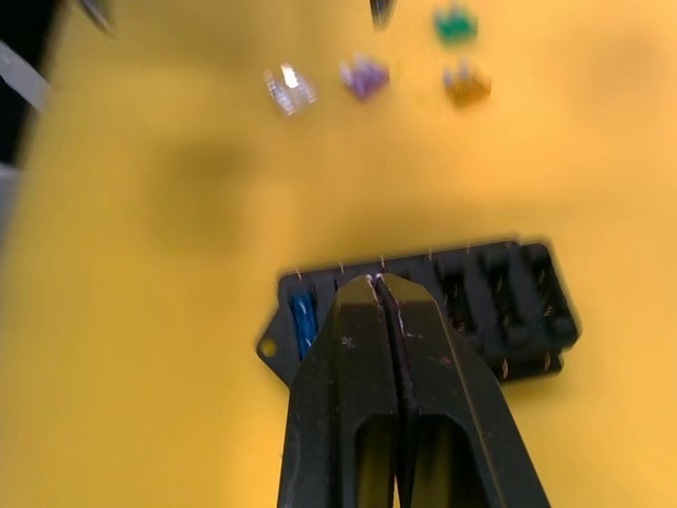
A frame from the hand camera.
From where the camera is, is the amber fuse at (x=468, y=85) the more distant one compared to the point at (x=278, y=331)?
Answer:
Yes
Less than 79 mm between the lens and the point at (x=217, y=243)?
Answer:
No
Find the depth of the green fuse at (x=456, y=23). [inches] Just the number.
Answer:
7.6
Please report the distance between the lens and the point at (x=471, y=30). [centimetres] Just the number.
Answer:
19.2
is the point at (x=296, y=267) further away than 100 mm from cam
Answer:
Yes
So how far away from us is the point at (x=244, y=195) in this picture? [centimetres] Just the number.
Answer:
15.9
